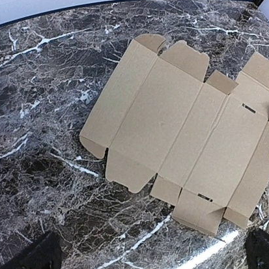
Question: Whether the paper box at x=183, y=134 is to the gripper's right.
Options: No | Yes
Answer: Yes

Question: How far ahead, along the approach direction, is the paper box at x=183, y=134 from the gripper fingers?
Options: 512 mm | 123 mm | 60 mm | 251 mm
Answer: 251 mm

